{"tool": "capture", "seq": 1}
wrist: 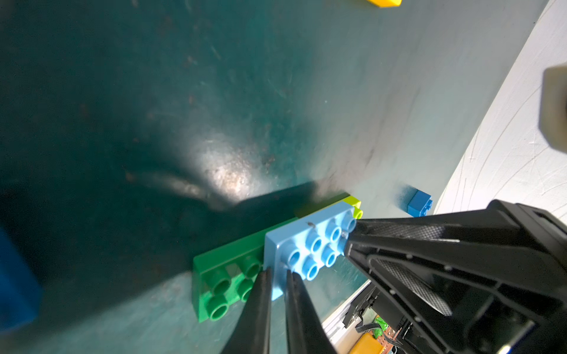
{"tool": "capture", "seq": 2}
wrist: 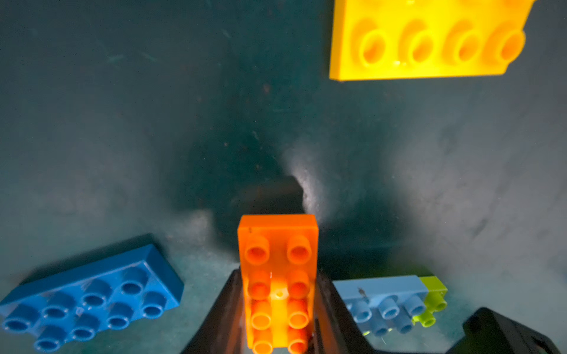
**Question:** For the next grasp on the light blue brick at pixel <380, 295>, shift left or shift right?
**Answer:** right

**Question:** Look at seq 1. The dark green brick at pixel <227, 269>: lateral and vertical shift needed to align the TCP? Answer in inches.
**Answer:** left by 0.9, then up by 0.6

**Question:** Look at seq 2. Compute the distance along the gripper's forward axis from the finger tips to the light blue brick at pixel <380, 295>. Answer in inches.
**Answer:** 0.2

